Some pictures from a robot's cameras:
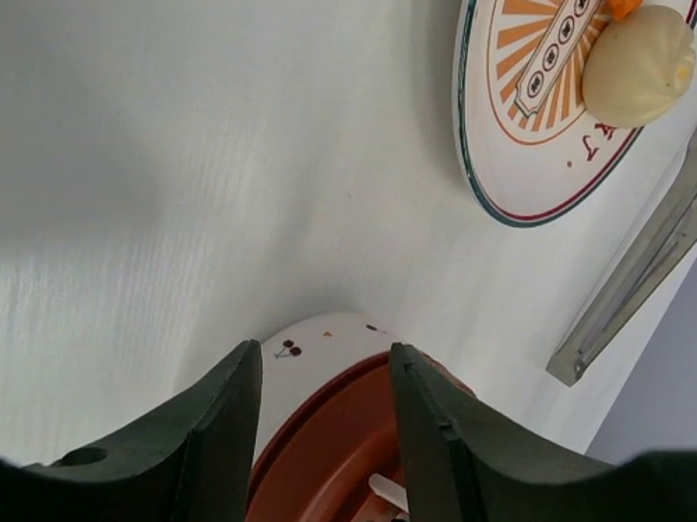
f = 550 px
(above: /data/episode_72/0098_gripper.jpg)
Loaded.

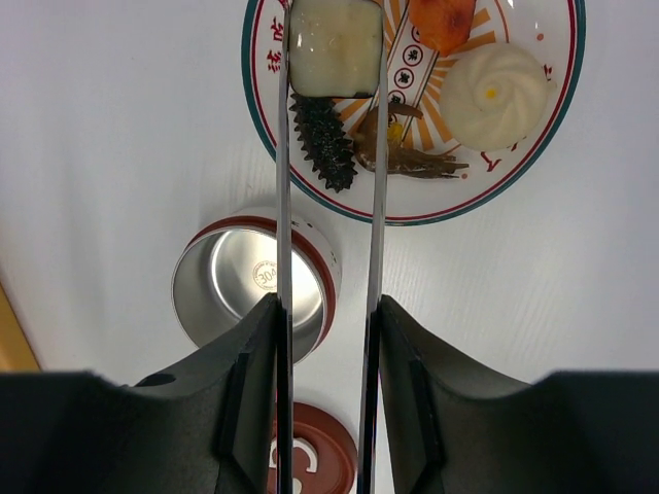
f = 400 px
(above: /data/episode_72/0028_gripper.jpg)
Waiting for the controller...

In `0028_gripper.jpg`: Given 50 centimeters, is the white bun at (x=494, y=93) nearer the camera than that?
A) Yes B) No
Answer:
A)
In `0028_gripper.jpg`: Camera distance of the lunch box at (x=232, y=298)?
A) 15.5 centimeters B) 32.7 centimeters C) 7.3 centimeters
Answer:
B)
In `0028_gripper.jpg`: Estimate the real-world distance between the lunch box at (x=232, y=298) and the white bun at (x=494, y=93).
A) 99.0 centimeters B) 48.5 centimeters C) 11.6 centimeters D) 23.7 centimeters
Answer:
D)
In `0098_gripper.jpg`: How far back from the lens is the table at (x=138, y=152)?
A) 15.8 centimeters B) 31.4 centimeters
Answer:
A)
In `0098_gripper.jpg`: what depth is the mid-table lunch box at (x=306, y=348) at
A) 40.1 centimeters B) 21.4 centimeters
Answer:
B)
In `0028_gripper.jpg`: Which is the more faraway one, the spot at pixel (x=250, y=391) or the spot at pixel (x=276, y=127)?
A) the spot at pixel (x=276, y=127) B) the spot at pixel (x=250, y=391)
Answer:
A)
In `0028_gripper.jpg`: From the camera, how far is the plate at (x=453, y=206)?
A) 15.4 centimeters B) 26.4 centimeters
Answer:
B)
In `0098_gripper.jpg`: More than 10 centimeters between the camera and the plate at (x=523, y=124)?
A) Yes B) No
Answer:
A)
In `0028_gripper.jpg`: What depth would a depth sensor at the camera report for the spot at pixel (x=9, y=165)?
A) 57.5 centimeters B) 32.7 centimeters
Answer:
B)
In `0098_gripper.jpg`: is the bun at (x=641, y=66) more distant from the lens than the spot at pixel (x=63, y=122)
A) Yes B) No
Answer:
A)
